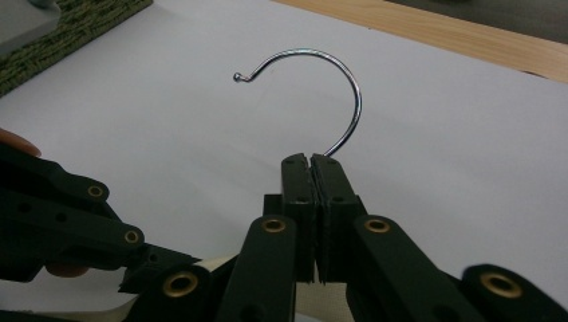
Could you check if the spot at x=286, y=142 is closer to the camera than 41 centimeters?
yes

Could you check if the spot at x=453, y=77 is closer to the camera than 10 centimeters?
no

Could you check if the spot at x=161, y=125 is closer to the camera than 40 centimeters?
yes

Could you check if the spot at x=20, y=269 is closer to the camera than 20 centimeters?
yes

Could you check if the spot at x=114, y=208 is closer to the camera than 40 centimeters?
yes

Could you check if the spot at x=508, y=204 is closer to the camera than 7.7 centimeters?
no

